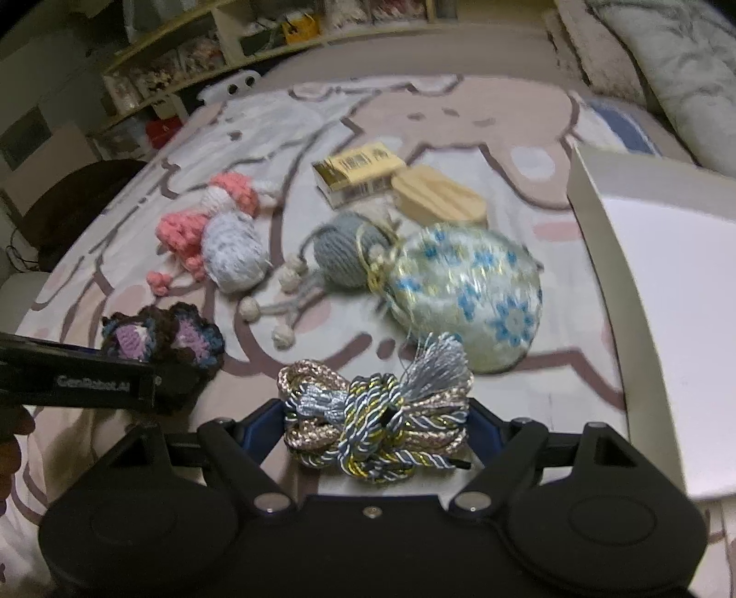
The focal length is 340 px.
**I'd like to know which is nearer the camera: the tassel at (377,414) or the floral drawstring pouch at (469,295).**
the tassel

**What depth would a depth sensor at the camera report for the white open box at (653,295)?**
19 cm

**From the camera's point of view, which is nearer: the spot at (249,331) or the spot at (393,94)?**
the spot at (249,331)

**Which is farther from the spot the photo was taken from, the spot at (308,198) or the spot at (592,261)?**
the spot at (308,198)

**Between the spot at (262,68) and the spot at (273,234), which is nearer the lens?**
the spot at (273,234)

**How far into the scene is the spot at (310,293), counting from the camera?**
24 cm

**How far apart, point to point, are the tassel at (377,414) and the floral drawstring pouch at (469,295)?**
9 cm

